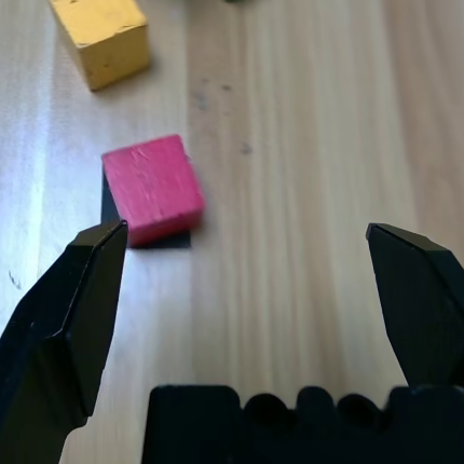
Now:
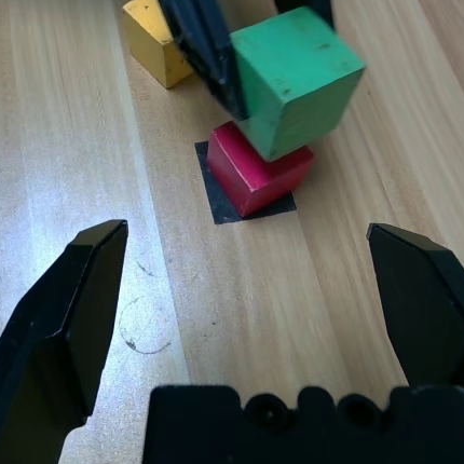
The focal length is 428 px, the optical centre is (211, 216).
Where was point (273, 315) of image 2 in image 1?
[132, 356]
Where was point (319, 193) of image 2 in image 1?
[219, 236]
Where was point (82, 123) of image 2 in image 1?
out of view
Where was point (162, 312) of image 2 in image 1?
hidden
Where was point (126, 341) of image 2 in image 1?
out of view
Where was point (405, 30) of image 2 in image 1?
[366, 74]
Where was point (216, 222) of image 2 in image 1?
hidden
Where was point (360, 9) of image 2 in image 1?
[326, 41]
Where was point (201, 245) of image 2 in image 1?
hidden
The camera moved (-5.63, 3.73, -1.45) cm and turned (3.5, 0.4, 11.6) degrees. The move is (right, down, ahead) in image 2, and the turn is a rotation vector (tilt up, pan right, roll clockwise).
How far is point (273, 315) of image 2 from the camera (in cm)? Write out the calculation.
In image 1: (132, 356)
Lens distortion: small
Without the rotation = (132, 356) rotated by (-3.5, -0.4, -11.6) degrees = (160, 399)
Parallax in x = 160 − 273 = -113 px
Pixels from centre = 160 − 211 = -51 px
Depth = (focal length × move right − pixels from centre × move ahead) ÷ parallax = (428 × (-5.63) − (-51) × (-1.45)) ÷ (-113) = (-2409.64 − 73.95) ÷ (-113) = -2483.59 ÷ (-113) = 22.0 cm
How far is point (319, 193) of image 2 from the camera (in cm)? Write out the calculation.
In image 1: (219, 236)
Lens distortion: small
Without the rotation = (219, 236) rotated by (-3.5, -0.4, -11.6) degrees = (223, 260)
Parallax in x = 223 − 319 = -96 px
Pixels from centre = 223 − 211 = 12 px
Depth = (focal length × move right − pixels from centre × move ahead) ÷ parallax = (428 × (-5.63) − 12 × (-1.45)) ÷ (-96) = (-2409.64 − (-17.4)) ÷ (-96) = -2392.24 ÷ (-96) = 24.9 cm
